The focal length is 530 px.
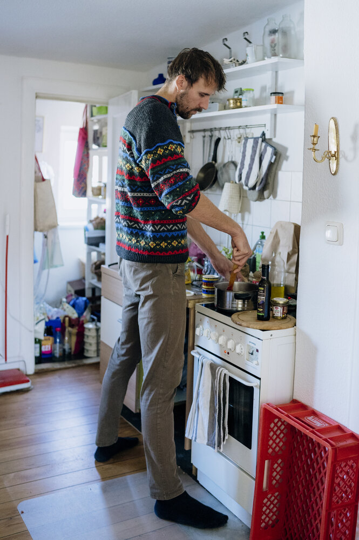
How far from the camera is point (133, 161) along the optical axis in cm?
191

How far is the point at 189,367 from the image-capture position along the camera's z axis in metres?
2.27

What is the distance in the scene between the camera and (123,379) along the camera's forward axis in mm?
2297

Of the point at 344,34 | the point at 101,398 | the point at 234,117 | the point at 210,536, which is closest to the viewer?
the point at 344,34

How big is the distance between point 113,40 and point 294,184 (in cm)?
134

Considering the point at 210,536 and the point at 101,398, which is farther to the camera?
the point at 101,398

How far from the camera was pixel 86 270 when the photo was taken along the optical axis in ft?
14.8

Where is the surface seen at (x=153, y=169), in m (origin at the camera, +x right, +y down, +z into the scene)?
(-0.09, -0.34, 1.76)

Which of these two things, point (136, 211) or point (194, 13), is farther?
point (194, 13)

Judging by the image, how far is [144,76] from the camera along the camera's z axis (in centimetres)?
380

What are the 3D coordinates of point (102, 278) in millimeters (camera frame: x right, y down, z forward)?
(-463, 51, 3178)

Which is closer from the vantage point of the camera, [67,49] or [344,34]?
[344,34]

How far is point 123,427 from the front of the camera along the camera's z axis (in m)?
2.83

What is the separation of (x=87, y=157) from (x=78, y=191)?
0.29 meters

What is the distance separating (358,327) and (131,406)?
158cm

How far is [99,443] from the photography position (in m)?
2.42

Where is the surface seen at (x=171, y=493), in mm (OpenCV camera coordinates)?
(-29, 860, 2021)

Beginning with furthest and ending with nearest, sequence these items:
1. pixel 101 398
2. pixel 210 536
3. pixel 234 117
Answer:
pixel 234 117
pixel 101 398
pixel 210 536

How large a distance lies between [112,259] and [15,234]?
0.68 m

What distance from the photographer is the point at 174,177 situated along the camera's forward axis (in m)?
1.74

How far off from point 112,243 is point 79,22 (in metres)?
1.53

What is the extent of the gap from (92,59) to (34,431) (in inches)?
91.5

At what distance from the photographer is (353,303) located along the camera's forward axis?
1671 millimetres
